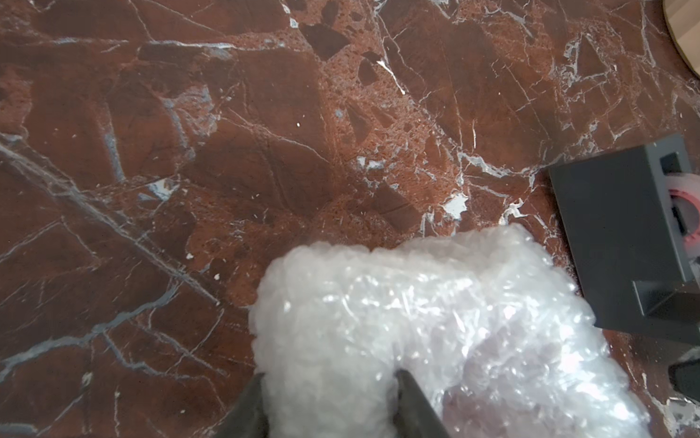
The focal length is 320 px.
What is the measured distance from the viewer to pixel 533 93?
0.27 m

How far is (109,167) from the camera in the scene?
138mm

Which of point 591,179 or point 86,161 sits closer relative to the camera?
point 86,161

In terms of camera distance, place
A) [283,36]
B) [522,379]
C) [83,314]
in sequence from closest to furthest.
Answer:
[522,379] → [83,314] → [283,36]

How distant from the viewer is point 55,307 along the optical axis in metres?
0.12

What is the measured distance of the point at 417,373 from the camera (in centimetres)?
8.4

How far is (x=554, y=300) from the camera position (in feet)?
0.35

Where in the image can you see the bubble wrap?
(444,319)

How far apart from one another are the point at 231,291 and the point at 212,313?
0.041 ft

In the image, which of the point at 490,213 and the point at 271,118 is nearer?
the point at 271,118

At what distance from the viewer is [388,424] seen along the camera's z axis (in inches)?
2.91

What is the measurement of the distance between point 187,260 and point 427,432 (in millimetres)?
121

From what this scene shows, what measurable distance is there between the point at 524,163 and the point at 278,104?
186mm

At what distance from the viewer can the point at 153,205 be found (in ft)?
0.47

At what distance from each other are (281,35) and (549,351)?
0.19 m

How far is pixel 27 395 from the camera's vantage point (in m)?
0.12

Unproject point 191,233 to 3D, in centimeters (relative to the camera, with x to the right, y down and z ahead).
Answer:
(-7.6, 0.6, 14.8)

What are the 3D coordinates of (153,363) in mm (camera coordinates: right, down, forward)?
(-85, 58, 134)
